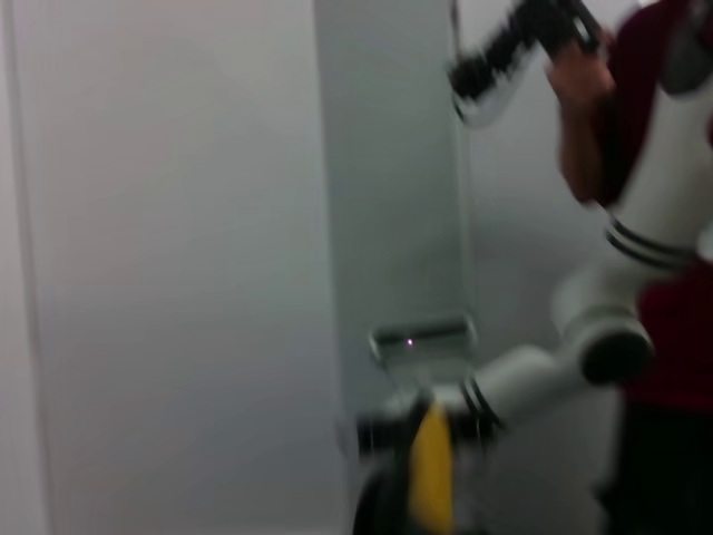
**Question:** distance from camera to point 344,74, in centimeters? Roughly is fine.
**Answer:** 96 cm

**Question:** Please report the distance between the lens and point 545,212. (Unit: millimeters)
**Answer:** 1061 mm

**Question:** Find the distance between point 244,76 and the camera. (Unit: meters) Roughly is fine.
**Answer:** 0.88 m

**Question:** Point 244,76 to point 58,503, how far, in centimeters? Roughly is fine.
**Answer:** 60 cm

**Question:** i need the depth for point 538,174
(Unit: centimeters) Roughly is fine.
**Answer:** 107 cm

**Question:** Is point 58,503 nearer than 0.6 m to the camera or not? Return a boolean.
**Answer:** False

